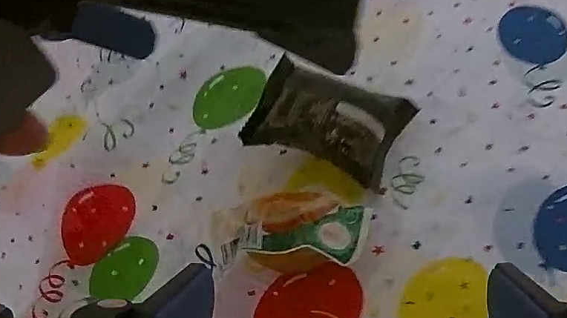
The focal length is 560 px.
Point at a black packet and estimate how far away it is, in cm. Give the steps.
Pixel: (313, 113)
Edge pixels: (260, 98), (391, 145)
Size in pixels = √((391 - 260)² + (145 - 98)²) = 139 px
Physical size ≈ 6.6 cm
Depth = focal length · physical size / size in pixels = 560 · 6.6 / 139 = 26.6 cm
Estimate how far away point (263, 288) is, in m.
0.234
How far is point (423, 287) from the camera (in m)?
0.222
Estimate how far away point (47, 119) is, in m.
0.331
